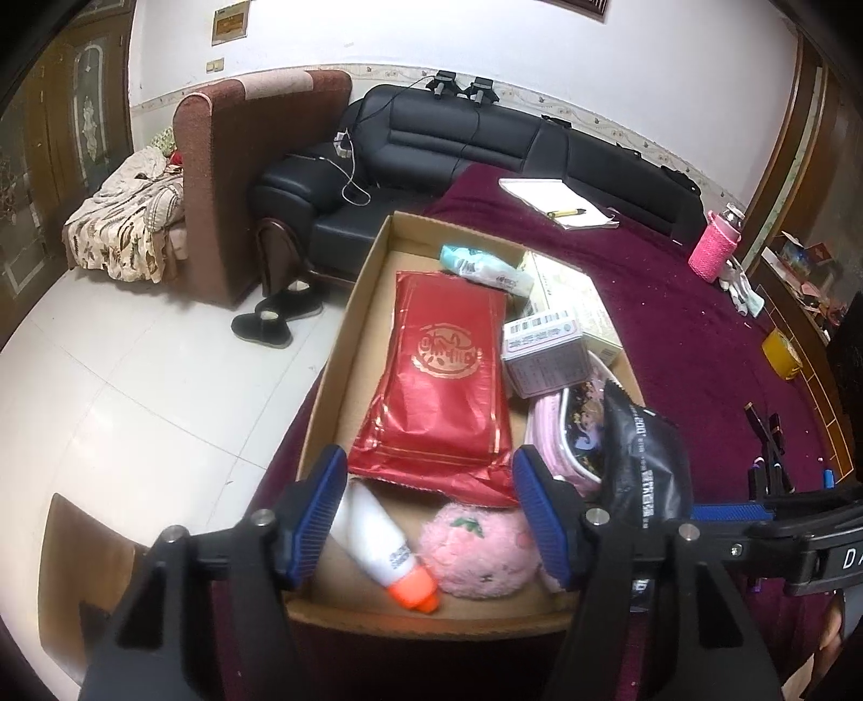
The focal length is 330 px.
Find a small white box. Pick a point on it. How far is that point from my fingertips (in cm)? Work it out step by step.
Where the fingertips would meet: at (429, 449), depth ≈ 13.1 cm
Small white box: at (543, 354), depth ≈ 17.2 cm
Ahead = object depth - fingertip depth = 17.2 - 13.1 = 4.1 cm
Right of the fingertips ≈ 6.2 cm
Down from the fingertips ≈ -4.0 cm
Total distance = sqrt(ahead^2 + right^2 + down^2) = sqrt(4.1^2 + 6.2^2 + (-4.0)^2) = 8.4 cm
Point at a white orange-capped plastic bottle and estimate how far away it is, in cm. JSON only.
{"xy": [364, 529], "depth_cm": 12.9}
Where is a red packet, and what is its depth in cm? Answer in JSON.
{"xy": [436, 424], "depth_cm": 15.7}
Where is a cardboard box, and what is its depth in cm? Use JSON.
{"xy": [340, 597], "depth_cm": 12.4}
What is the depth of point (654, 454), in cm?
13.8
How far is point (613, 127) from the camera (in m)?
1.17
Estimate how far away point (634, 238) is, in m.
0.54
